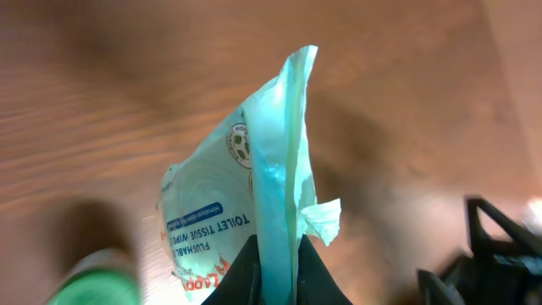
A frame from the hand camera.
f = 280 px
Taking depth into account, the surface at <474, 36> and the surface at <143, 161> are 72.4 centimeters apart.
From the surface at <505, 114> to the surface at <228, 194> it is 77.4 centimeters.
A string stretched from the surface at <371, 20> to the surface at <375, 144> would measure 21.7 centimeters.
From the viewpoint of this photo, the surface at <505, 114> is 63.9 centimeters away.
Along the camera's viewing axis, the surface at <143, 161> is 30.6 centimeters out.
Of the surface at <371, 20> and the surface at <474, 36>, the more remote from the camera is the surface at <474, 36>.
